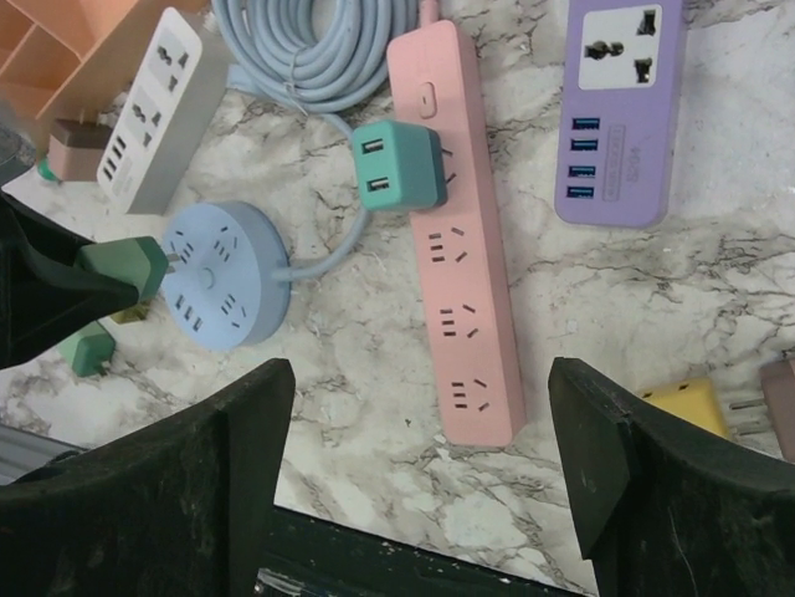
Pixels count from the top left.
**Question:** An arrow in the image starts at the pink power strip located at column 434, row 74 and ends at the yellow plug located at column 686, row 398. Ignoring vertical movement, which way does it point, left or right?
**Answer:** right

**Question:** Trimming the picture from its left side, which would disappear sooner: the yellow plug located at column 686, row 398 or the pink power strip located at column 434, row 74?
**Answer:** the pink power strip

